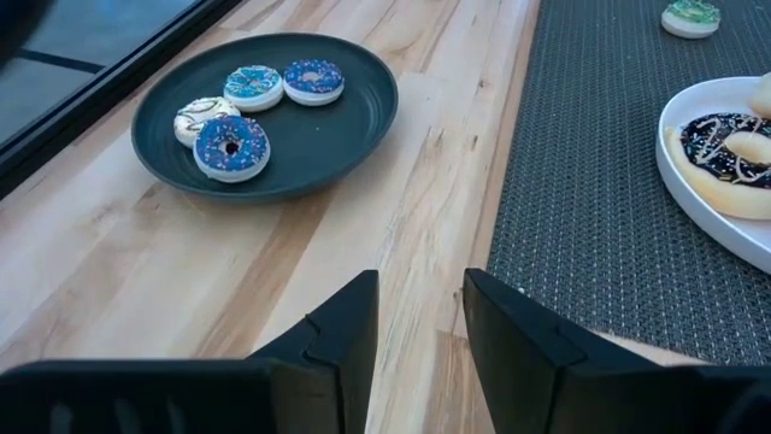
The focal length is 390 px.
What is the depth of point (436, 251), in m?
0.237
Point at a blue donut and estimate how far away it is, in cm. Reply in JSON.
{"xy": [311, 76], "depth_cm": 31.7}
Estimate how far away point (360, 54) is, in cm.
32.8
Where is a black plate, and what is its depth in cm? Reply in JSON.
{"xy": [325, 138], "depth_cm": 29.4}
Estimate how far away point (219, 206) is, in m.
0.262
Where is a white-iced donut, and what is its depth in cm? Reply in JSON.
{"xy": [205, 109], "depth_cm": 28.9}
